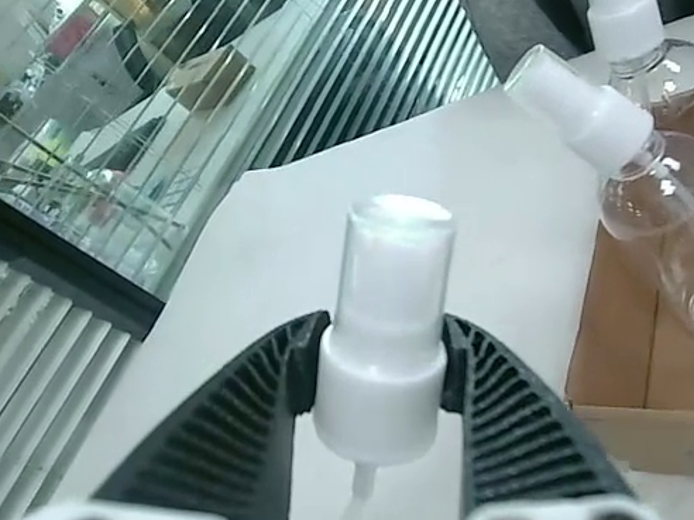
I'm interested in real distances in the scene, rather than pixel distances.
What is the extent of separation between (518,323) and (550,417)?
23.8cm

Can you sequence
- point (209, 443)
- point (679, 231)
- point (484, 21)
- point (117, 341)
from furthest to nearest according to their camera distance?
1. point (117, 341)
2. point (484, 21)
3. point (679, 231)
4. point (209, 443)

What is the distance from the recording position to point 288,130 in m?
0.852

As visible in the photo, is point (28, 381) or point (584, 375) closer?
point (584, 375)

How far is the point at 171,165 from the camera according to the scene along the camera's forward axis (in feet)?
2.516

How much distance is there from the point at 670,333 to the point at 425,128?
29.1 centimetres

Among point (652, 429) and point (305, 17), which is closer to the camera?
point (652, 429)

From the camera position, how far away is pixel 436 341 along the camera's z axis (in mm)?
125

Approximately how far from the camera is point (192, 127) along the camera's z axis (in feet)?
2.571

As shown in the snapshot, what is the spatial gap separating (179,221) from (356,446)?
66.9 cm

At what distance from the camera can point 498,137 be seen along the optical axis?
436 millimetres

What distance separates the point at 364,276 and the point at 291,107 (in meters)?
0.770

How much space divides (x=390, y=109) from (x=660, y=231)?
791 mm

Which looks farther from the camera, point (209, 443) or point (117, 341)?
point (117, 341)

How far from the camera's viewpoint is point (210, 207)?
78.3 centimetres

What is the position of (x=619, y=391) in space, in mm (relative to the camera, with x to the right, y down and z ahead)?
(107, 51, 245)

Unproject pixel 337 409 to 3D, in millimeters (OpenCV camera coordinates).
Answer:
(-2, 29, 124)

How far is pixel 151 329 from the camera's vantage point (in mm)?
666

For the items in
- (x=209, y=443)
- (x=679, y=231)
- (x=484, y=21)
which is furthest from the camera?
(x=484, y=21)

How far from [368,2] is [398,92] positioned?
0.455 feet

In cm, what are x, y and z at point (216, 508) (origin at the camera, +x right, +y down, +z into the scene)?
(-1.7, 3.2, 8.6)

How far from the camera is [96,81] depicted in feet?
2.345

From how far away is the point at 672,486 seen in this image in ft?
0.767
